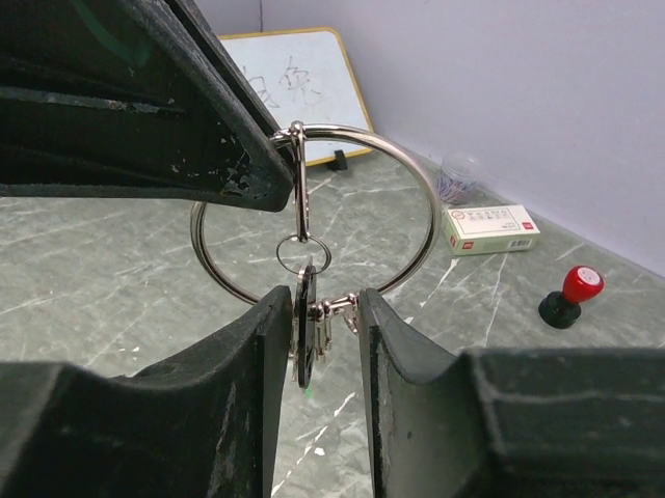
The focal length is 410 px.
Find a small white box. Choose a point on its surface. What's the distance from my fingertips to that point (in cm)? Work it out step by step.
Where the fingertips would meet: pixel (331, 292), depth ≈ 14.9 cm
Small white box: pixel (497, 228), depth ≈ 52.3 cm
Forward = object depth − fingertip depth = 52.3 − 14.9 = 37.4 cm
Right of the fingertips ≈ 20.4 cm
Down from the fingertips ≈ -3.9 cm
Total distance = √(forward² + right² + down²) = √(37.4² + 20.4² + (-3.9)²) = 42.8 cm
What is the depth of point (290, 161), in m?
0.12
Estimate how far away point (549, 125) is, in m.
0.55
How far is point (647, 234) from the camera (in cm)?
54.9
